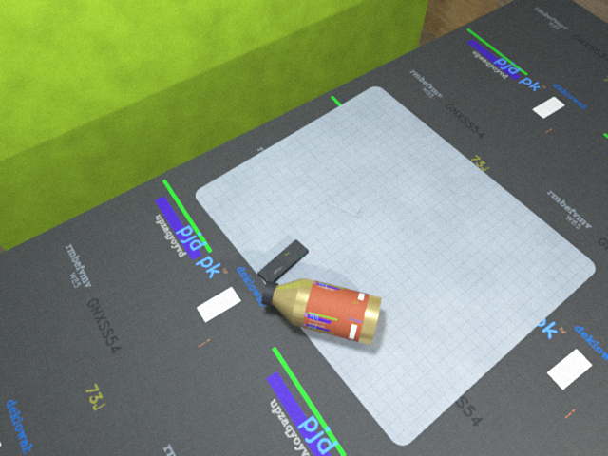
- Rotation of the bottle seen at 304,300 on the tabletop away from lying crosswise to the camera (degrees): 16
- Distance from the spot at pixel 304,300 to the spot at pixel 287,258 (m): 0.097
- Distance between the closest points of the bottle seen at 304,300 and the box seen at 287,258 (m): 0.015
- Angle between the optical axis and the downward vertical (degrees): 31
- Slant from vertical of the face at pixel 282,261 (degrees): 90
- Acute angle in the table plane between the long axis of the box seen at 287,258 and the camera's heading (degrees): 45
